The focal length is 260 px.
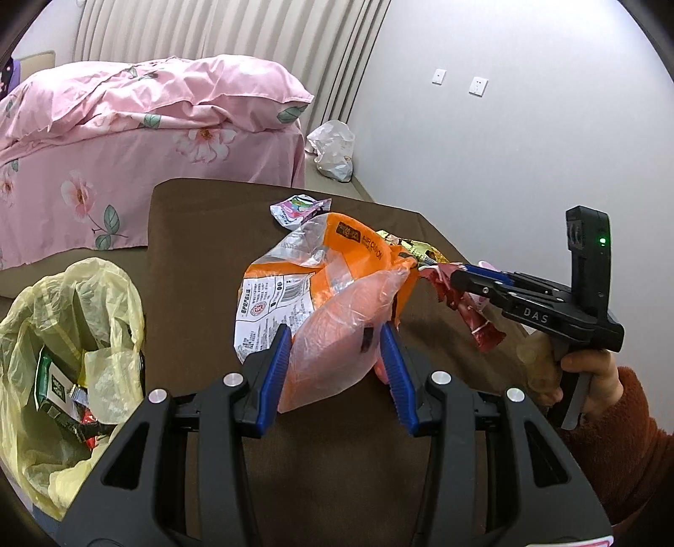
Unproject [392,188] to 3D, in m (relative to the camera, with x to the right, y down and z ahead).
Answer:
(0.345, -0.474, 1.452)

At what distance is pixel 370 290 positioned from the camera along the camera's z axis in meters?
0.116

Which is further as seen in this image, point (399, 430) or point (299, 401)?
point (399, 430)

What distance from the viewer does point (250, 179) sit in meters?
0.439

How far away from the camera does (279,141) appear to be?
0.425 m

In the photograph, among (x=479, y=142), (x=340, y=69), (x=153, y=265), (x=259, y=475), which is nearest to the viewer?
(x=259, y=475)

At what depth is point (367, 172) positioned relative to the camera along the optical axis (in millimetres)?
1719

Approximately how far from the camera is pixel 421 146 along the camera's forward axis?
46.88 inches

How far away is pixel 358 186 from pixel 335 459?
1.818 metres

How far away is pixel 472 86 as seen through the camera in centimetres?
80.0

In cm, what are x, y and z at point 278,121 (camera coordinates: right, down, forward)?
(-9.2, -24.4, 37.3)

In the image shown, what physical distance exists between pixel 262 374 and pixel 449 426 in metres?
0.060

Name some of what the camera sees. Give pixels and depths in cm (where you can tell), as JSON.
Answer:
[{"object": "orange plastic bag", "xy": [303, 290]}, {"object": "brown table", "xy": [194, 236], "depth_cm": 25.6}, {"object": "yellow trash bag", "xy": [63, 337]}]

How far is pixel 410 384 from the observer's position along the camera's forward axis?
2.90 inches

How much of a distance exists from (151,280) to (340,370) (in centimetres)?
18.9

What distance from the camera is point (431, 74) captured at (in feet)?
3.367

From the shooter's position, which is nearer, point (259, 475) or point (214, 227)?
point (259, 475)

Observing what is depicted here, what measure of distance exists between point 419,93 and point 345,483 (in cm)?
158.4
